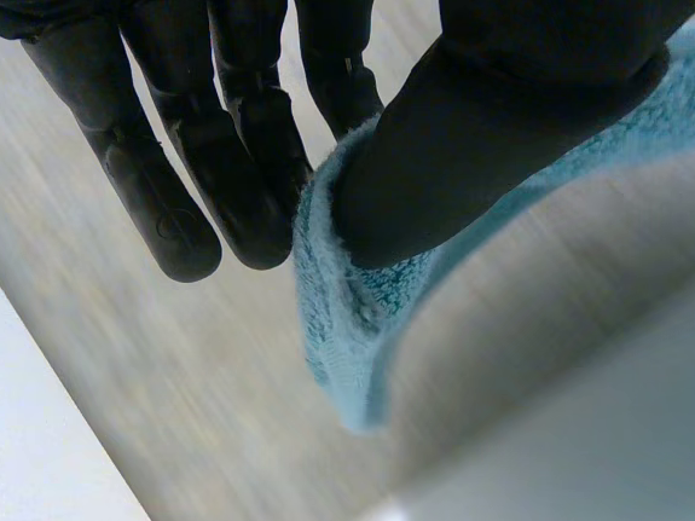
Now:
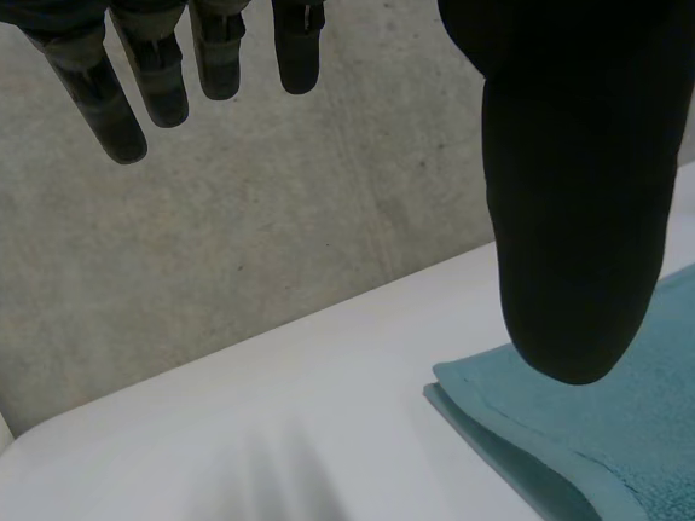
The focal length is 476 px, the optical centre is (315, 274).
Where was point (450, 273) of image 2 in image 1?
out of view
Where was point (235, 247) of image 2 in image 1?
[419, 349]
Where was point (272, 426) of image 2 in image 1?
out of view
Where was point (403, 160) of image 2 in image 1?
[588, 191]
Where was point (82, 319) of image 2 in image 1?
[272, 475]
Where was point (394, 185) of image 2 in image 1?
[587, 224]
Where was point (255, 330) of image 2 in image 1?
[470, 443]
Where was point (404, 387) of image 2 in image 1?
out of view
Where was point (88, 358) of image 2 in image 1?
[288, 520]
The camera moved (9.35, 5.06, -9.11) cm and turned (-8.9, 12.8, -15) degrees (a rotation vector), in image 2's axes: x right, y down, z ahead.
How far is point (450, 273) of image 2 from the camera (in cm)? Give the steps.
Match in image 1: out of view, so can't triangulate
Depth ≈ 67.2 cm
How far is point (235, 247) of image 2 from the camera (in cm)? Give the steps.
Match in image 1: (419, 349)
Lens distortion: small
Without the rotation = (419, 349) rotated by (8.9, -12.8, 15) degrees = (299, 284)
Shift in x = 299 - 235 = 64 px
Pixels from centre = 299 - 315 = -16 px
Depth = (focal length · move right - pixels from centre · move ahead) / shift = (476 · 9.35 - (-16) · (-9.11)) / 64 = (4450.6 - 145.76) / 64 = 4304.84 / 64 = 67.3 cm
